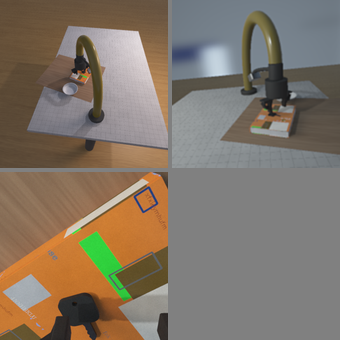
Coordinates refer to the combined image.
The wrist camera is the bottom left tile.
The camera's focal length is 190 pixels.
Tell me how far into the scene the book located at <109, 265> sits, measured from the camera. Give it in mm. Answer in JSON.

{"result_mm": 120}

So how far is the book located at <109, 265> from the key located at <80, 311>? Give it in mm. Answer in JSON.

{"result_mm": 40}

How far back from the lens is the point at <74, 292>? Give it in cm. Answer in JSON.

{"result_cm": 13}

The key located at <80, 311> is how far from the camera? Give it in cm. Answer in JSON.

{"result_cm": 13}

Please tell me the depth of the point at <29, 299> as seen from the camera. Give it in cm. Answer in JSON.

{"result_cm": 14}

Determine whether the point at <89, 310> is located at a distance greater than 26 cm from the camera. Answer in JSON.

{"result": false}

